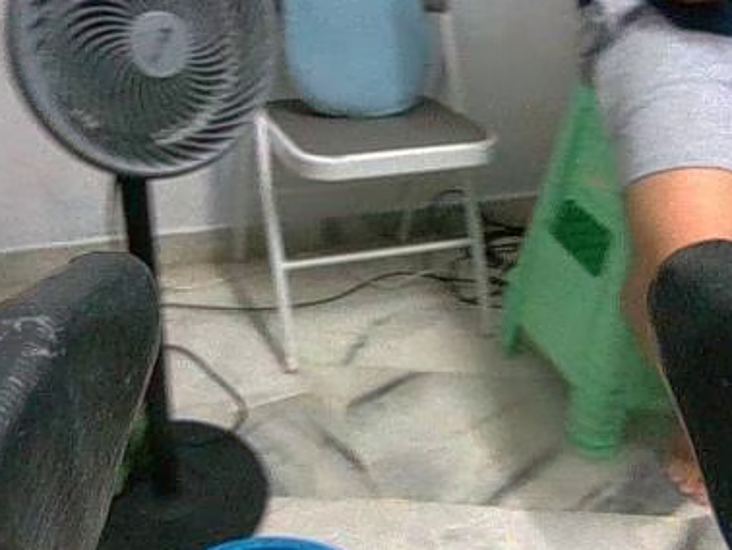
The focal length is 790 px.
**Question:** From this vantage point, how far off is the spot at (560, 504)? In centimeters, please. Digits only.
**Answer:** 113.9

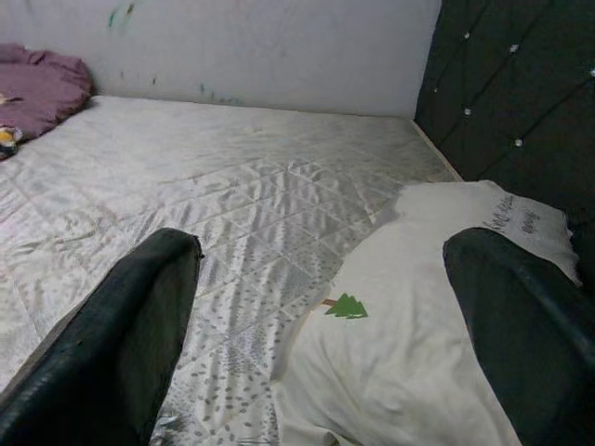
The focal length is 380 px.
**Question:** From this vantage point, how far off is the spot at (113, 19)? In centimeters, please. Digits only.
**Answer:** 131.3

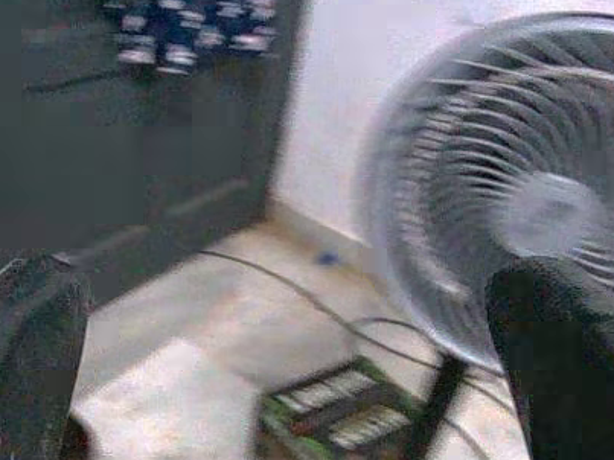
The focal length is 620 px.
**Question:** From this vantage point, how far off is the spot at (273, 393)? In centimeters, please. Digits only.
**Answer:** 94.1

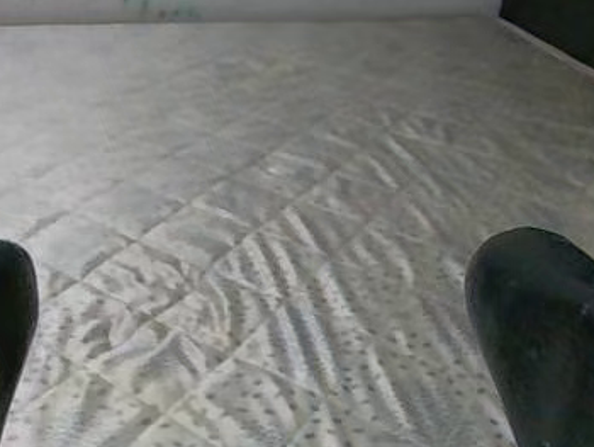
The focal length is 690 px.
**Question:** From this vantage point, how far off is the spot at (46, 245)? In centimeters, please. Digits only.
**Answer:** 71.0

